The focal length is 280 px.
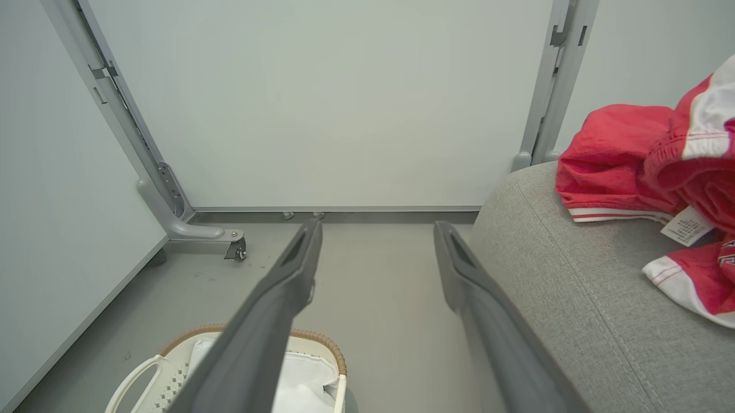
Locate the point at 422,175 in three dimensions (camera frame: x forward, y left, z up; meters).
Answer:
(0.732, -0.144, 0.078)

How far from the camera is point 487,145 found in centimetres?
66.8

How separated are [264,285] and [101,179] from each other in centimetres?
74.1

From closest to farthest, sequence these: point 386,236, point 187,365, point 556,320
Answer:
point 556,320, point 187,365, point 386,236

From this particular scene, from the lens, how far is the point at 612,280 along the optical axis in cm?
23.9

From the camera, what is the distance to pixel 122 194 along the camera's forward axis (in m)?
0.627

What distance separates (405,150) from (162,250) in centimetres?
73.6

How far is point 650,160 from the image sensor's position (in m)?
0.210

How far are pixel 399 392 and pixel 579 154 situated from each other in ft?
1.491

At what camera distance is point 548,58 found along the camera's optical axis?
0.556 m

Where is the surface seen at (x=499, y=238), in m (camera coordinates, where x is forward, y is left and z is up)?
(0.376, -0.178, -0.044)

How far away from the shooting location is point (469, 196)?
75.3 centimetres

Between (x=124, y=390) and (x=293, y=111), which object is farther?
(x=293, y=111)

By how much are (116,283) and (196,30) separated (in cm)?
58.4

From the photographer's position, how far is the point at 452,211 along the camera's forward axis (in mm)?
786

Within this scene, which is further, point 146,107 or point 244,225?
point 244,225

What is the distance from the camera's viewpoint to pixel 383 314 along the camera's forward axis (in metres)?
0.606

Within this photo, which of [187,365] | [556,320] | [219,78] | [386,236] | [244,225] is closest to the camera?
[556,320]

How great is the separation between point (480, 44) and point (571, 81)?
0.210m

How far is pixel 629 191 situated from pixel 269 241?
0.797 metres

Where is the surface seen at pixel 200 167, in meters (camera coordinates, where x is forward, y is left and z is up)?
(0.781, 0.466, 0.108)

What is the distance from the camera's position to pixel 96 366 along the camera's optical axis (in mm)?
552

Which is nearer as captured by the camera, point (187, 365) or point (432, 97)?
point (187, 365)
